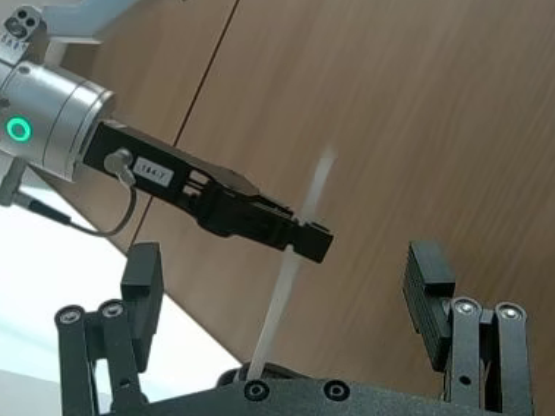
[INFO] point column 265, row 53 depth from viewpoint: 759 mm
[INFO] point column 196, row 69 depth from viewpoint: 879 mm
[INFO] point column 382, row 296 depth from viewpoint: 549 mm
